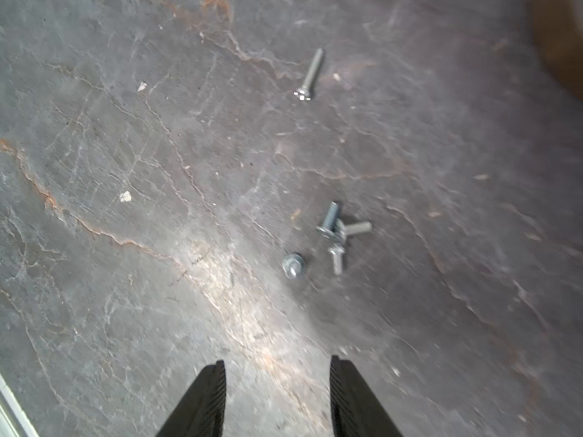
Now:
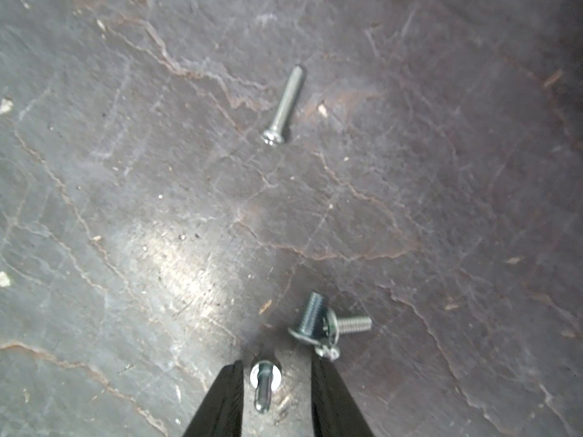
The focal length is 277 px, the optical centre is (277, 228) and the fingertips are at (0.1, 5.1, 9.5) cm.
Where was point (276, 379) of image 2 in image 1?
[301, 268]
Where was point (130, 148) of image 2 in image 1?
[213, 107]
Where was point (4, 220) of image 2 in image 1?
[133, 157]
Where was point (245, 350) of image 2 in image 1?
[280, 247]
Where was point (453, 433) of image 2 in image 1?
[442, 322]
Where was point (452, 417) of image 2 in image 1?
[441, 307]
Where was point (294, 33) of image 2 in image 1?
[318, 30]
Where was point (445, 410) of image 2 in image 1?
[434, 301]
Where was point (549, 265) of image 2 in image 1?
[511, 180]
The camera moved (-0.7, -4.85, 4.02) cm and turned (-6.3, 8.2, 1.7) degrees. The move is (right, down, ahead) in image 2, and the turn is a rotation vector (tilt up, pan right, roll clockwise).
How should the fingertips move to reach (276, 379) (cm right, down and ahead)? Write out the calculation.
Same point in image 1: (301, 268)
Lens distortion: small
With the camera's turn undone = (301, 268) rotated by (6.3, -8.2, -1.7) degrees = (262, 237)
Disparity in y = 237 - 379 = -142 px
Pixels from centre = 237 - 228 = 9 px
Depth = (focal length * move down - pixels from centre * move ahead) / disparity = (277 * (-4.85) - 9 * 4.02) / (-142) = (-1343.45 - 36.18) / (-142) = -1379.63 / (-142) = 9.7 cm
Right of the camera ~ 0.0 cm
Down from the camera ~ 5.0 cm
Offset = (right, down, depth) - fingertips = (0.0, 5.0, 9.7) - (0.1, 5.1, 9.5) = (-0.1, -0.1, 0.2) cm
Would closing now pinch that exact spot? yes
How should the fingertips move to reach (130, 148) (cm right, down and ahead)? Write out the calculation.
Same point in image 1: (213, 107)
Lens distortion: small, but non-square pixels can throw off triangulation
Depth by eye ~ 9.3 cm
Right of the camera ~ -4.9 cm
Down from the camera ~ -2.5 cm
Offset = (right, down, depth) - fingertips = (-4.9, -2.5, 9.3) - (0.1, 5.1, 9.5) = (-5.0, -7.6, -0.2) cm
Would closing now pinch that exact spot? no
